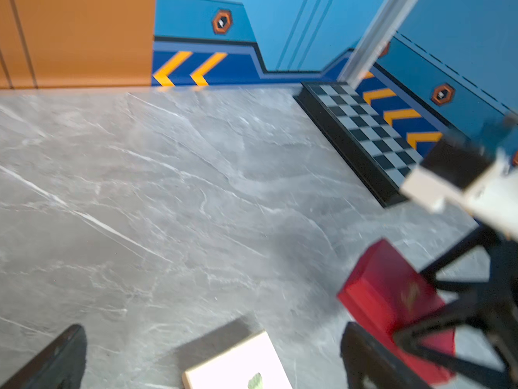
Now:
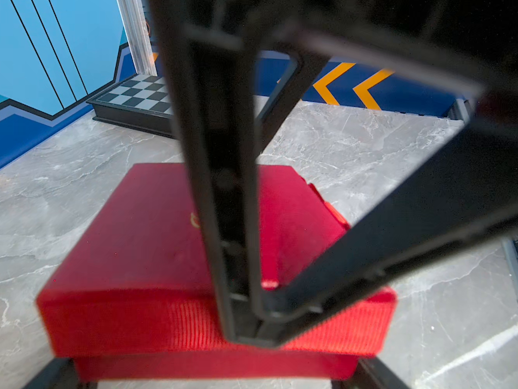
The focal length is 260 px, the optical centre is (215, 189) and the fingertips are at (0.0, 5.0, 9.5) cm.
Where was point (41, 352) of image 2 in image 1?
[220, 250]
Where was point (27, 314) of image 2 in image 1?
[216, 217]
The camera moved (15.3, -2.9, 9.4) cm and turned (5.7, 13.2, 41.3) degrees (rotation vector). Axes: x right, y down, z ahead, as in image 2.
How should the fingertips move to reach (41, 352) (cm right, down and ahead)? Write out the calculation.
In image 1: (220, 250)
Lens distortion: small
Without the rotation = (220, 250) rotated by (-5.7, -13.2, -41.3) degrees = (214, 278)
Disparity in x = 214 - 41 = 173 px
Pixels from centre = 214 - 215 = -1 px
Depth = (focal length * move right - pixels from centre * move ahead) / disparity = (260 * 15.3 - (-1) * 9.4) / 173 = (3978 - (-9.4)) / 173 = 3987.4 / 173 = 23.0 cm
Right of the camera: about -15.3 cm
Down from the camera: about 13.5 cm
From the fingertips = (right, down, depth) - fingertips = (-15.3, 13.5, 23.0) - (0.0, 5.0, 9.5) = (-15.3, 8.5, 13.5) cm
If I closed now, would that point be between the fingertips? no
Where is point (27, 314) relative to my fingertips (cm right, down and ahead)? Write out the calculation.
In image 1: (216, 217)
Lens distortion: small
Without the rotation = (216, 217) rotated by (-5.7, -13.2, -41.3) degrees = (188, 255)
Disparity in x = 188 - 27 = 161 px
Pixels from centre = 188 - 215 = -27 px
Depth = (focal length * move right - pixels from centre * move ahead) / disparity = (260 * 15.3 - (-27) * 9.4) / 161 = (3978 - (-253.8)) / 161 = 4231.8 / 161 = 26.3 cm
Right of the camera: about -19.0 cm
Down from the camera: about 11.9 cm
From the fingertips = (right, down, depth) - fingertips = (-19.0, 11.9, 26.3) - (0.0, 5.0, 9.5) = (-19.0, 6.9, 16.8) cm
If I closed now, would that point be between the fingertips? no
